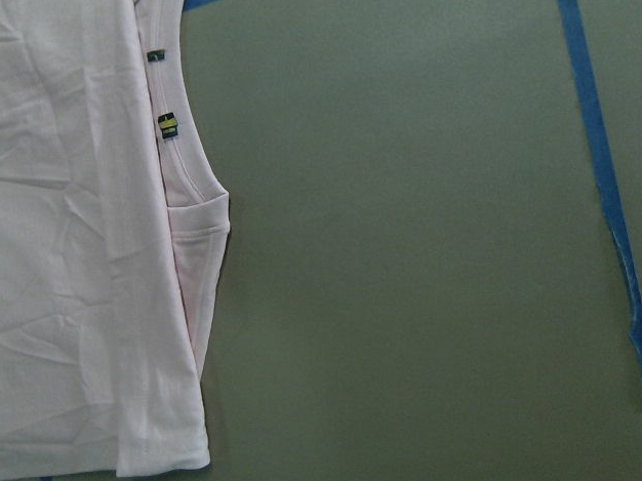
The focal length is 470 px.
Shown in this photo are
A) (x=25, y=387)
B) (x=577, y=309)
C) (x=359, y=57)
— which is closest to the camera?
(x=577, y=309)

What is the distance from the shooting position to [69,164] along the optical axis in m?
0.341

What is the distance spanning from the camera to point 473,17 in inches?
10.86

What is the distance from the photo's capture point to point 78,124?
33.9 cm

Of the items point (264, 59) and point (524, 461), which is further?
point (264, 59)

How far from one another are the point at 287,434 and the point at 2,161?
0.949 ft

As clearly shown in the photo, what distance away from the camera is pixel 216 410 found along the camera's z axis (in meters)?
0.312

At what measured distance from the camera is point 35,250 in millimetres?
347

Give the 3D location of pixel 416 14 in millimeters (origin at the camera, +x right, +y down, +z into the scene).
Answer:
(58, -136, 284)

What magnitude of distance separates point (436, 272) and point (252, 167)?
134 millimetres

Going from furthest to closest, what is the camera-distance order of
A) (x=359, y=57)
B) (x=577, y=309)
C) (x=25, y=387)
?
(x=25, y=387) → (x=359, y=57) → (x=577, y=309)

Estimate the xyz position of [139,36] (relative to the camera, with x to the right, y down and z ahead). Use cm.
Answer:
(-12.5, -14.2, 32.9)

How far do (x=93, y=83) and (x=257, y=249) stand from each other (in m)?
0.170

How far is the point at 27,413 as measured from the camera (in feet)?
1.116

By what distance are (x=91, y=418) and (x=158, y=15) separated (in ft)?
0.921

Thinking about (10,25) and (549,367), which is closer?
(549,367)

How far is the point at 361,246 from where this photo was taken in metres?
0.290

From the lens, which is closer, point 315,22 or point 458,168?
point 458,168

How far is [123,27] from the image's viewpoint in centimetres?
33.0

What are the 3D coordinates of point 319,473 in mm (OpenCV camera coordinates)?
(-1, 144, 293)

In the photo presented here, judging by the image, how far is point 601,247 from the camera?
257 mm

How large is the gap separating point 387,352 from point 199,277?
0.430 feet

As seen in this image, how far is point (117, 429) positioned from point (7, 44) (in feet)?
0.967
